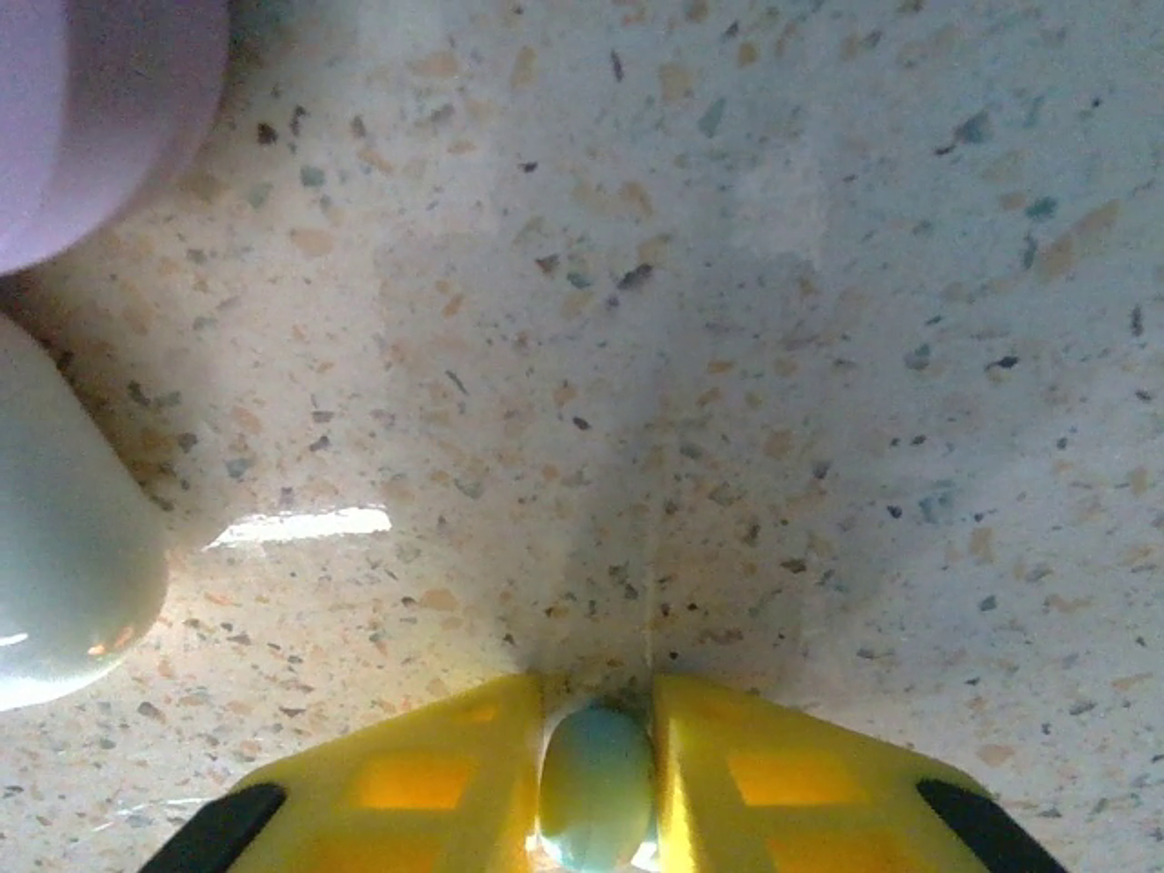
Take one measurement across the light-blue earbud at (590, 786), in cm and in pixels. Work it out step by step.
Actual size ≈ 1.3 cm
Edges: (542, 786), (652, 786)
Size in pixels = 652 − 542 = 110 px
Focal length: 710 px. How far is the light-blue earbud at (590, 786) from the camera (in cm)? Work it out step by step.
Distance from the camera = focal length × actual size / size in pixels = 710 × 1.3 / 110 = 8.4 cm
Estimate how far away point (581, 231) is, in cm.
6.3
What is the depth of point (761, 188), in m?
0.061
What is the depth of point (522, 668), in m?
0.090
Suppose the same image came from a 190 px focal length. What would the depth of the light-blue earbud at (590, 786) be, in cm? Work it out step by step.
Distance from the camera = focal length × actual size / size in pixels = 190 × 1.3 / 110 = 2.2 cm
